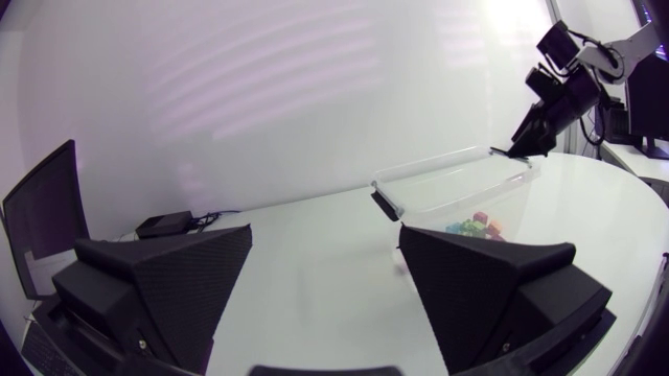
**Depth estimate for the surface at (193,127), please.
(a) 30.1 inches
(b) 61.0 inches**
(a) 30.1 inches

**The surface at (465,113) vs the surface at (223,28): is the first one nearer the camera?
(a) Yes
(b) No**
(b) No

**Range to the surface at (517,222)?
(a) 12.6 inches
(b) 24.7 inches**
(a) 12.6 inches

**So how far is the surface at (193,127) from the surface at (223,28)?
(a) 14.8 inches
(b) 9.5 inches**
(a) 14.8 inches

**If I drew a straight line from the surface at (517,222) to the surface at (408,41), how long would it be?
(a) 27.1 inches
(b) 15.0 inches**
(a) 27.1 inches

